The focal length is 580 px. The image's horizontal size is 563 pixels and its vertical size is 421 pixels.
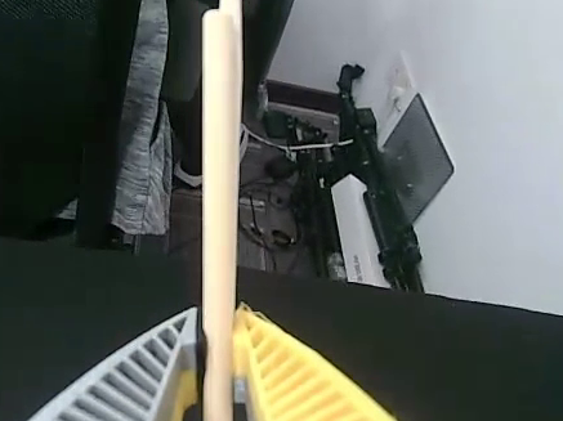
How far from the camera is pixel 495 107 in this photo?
111.2 cm

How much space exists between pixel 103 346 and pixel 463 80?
3.346 feet

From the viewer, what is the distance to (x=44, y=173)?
619mm

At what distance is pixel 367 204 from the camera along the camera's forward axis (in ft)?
4.52

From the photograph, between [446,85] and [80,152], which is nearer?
[80,152]

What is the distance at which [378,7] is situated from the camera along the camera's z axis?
154.4cm

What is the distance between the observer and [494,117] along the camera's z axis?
1.11 metres

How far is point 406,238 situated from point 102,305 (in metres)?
0.96

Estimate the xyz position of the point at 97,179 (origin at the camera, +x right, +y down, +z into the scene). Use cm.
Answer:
(-20.3, -3.4, 63.4)

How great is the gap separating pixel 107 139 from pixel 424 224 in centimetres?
84.7

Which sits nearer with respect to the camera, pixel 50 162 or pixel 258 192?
pixel 50 162

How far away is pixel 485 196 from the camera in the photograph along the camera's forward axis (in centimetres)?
111.2

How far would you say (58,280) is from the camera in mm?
409

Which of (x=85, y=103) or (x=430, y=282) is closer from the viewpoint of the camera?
(x=85, y=103)

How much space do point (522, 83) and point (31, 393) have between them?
0.96m

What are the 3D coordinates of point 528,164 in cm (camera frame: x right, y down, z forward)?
(40.9, -7.7, 101.4)

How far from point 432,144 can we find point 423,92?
0.14m

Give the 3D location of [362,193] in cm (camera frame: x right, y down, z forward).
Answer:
(19.0, -3.9, 139.7)

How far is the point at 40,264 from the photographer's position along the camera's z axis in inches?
16.23

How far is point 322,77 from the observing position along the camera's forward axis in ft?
5.55

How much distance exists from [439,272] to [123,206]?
0.72 metres

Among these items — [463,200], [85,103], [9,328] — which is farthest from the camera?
[463,200]

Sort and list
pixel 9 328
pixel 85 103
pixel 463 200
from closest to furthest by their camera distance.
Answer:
pixel 9 328
pixel 85 103
pixel 463 200
